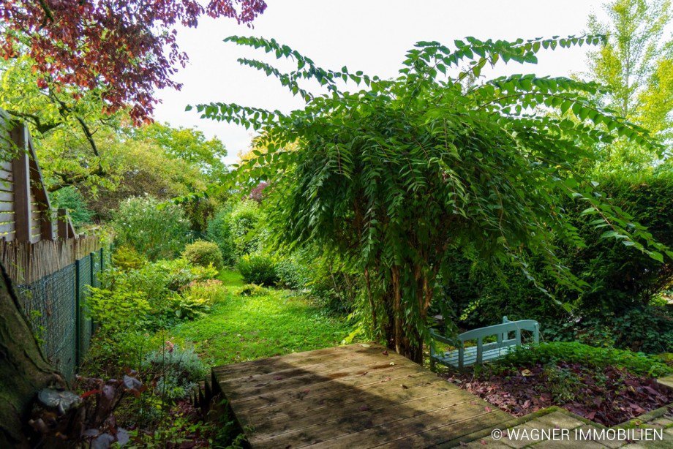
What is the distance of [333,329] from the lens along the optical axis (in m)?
6.69

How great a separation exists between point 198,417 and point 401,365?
5.96ft

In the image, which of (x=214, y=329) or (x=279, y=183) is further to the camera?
(x=214, y=329)

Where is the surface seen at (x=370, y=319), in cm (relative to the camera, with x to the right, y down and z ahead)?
(33, 92, 376)

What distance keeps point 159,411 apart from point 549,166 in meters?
3.62

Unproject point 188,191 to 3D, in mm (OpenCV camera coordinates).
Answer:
(-7475, -1680, 19703)

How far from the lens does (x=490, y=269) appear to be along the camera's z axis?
286 centimetres

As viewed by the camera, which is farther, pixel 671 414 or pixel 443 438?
pixel 671 414

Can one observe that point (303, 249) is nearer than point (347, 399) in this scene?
No

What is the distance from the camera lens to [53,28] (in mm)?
4492

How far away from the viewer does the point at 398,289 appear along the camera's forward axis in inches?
124

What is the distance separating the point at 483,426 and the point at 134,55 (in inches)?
223

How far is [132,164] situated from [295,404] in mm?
17229

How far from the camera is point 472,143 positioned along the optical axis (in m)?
2.61

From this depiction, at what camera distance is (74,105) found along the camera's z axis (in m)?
7.22

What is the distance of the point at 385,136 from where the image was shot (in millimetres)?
2916

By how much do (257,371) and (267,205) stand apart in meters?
1.41

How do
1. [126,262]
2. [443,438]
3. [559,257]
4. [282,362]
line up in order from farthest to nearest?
[126,262] → [559,257] → [282,362] → [443,438]

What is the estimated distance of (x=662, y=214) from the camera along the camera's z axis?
525cm

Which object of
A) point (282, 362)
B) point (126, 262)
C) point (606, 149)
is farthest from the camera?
point (606, 149)

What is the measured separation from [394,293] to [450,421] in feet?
4.04

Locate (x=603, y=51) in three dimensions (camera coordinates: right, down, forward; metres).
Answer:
(10.55, -6.83, 15.41)

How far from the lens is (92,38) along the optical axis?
16.2 ft
